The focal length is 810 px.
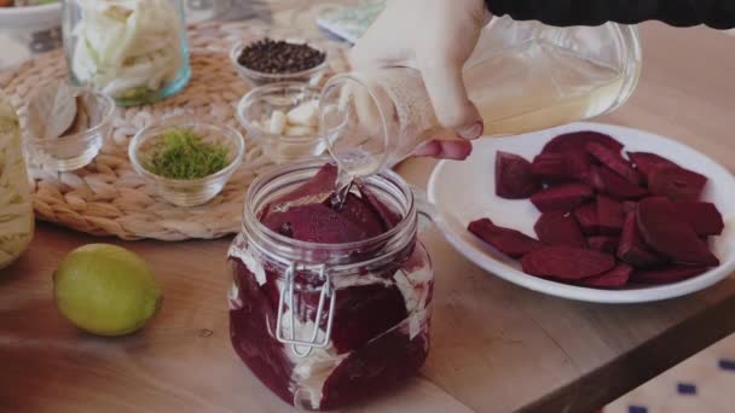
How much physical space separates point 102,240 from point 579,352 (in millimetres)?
449

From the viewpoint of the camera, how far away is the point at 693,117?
1.00 m

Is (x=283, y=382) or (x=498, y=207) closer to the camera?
(x=283, y=382)

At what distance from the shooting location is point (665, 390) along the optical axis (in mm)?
1396

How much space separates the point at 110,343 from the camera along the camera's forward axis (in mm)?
652

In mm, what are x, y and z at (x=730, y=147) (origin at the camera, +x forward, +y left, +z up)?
(950, -425, 69)

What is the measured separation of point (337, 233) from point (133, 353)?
0.68 ft

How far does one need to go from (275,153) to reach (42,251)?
0.88ft

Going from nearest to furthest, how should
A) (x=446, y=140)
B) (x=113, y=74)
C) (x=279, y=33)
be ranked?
(x=446, y=140), (x=113, y=74), (x=279, y=33)

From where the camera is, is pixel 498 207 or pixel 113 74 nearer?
pixel 498 207

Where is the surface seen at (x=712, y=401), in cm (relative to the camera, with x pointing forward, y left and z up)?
(137, -58, -33)

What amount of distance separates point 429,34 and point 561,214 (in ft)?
1.05

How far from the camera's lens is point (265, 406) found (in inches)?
23.7

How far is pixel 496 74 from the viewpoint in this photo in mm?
661

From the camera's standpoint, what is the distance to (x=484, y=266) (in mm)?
691

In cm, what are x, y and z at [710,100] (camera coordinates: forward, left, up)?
(105, -44, 14)

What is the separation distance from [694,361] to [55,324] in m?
1.15

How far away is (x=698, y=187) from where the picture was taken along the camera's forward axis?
82cm

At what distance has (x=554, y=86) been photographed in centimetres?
66

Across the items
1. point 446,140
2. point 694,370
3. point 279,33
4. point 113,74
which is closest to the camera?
point 446,140

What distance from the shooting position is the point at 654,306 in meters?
0.71

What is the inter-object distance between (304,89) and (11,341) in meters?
0.48

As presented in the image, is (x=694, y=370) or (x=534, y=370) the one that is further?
(x=694, y=370)
